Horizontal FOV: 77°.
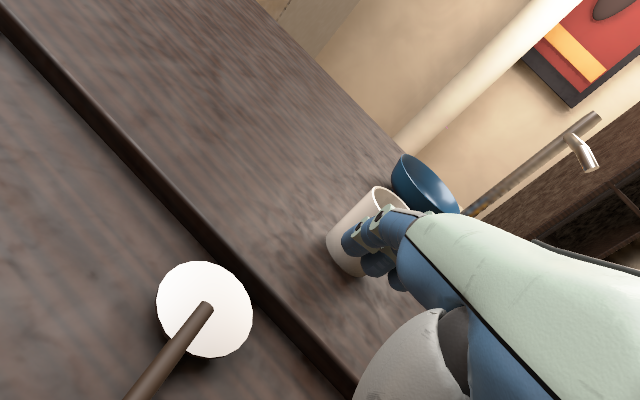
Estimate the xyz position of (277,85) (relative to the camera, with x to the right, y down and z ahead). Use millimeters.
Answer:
(-82, -220, 779)

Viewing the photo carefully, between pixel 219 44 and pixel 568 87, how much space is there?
9.117 ft

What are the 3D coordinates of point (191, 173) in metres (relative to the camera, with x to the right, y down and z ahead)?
(-0.142, -0.029, 0.447)

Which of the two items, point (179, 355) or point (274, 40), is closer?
point (179, 355)

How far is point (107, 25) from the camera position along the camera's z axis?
0.532 metres

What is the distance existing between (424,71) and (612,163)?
4.793ft

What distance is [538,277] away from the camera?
65mm

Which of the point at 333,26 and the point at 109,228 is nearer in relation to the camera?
the point at 109,228

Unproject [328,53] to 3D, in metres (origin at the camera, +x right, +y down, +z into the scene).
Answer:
(0.070, -1.207, 3.341)

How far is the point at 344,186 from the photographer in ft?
2.227

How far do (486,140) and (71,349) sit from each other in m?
3.210

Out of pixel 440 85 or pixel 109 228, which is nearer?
pixel 109 228

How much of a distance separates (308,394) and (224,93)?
1.439 ft

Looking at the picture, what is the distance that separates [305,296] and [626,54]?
10.052ft

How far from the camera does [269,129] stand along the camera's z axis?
25.10 inches

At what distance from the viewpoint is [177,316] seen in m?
0.331

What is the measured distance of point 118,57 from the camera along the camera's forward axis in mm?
501

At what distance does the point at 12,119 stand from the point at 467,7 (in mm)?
3114

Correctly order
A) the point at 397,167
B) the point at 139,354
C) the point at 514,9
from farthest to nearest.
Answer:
the point at 514,9
the point at 397,167
the point at 139,354

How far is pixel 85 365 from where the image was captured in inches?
11.26

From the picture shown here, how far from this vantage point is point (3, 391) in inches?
9.77

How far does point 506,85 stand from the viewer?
9.632 feet

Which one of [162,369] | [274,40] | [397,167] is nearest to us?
[162,369]
